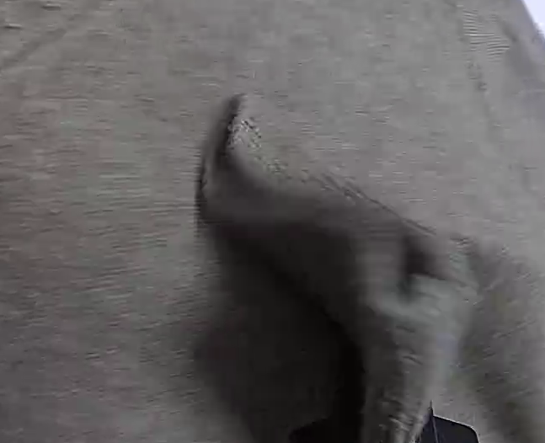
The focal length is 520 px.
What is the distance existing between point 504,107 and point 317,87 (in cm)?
9.0

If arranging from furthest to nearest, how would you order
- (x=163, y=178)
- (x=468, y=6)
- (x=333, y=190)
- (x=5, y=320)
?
(x=468, y=6) > (x=333, y=190) > (x=163, y=178) > (x=5, y=320)

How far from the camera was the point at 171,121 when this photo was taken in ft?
0.31

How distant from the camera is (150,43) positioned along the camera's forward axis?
0.10 metres

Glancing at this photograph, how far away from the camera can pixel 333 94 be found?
12.5cm

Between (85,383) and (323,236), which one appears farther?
(323,236)

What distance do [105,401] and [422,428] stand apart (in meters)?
0.06

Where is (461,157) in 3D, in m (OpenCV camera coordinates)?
(0.057, -0.020, 0.152)

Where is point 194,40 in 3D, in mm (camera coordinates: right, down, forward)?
(-17, -37, 102)

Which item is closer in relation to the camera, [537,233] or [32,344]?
[32,344]

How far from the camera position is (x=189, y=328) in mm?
92

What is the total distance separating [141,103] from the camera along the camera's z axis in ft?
0.30

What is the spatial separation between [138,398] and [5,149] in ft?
0.15

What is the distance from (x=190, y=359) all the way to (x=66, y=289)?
0.03 m

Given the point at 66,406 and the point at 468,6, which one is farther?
the point at 468,6

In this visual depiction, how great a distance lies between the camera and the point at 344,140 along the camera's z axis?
0.405 ft

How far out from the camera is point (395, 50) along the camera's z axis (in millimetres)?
142

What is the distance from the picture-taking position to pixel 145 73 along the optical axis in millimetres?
94

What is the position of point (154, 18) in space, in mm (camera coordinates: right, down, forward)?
(-25, -40, 97)

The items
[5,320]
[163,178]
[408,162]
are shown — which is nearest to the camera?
[5,320]

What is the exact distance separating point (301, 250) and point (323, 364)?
25 millimetres

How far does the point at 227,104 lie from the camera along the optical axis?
10.4 centimetres
